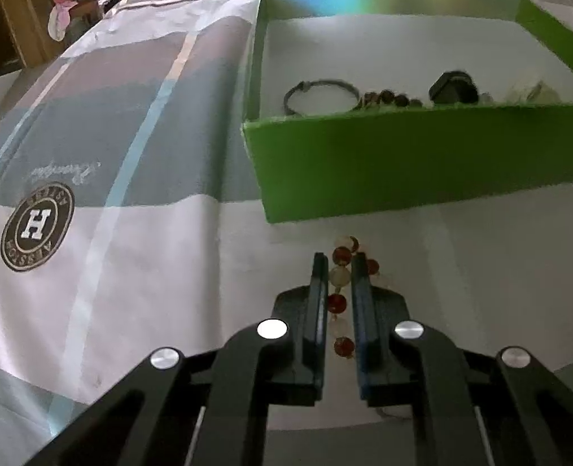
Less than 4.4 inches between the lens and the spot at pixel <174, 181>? nope
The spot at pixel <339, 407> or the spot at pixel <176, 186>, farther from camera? the spot at pixel <176, 186>
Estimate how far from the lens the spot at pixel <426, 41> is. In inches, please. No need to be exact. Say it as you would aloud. eleven inches
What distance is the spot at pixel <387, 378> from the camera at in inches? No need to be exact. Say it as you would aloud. three inches
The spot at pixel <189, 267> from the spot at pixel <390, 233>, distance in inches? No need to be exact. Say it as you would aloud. four inches
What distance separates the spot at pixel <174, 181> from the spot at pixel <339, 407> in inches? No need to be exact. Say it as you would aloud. seven inches
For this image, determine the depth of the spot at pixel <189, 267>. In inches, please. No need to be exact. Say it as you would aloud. seven inches
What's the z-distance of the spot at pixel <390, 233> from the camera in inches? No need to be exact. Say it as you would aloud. seven inches
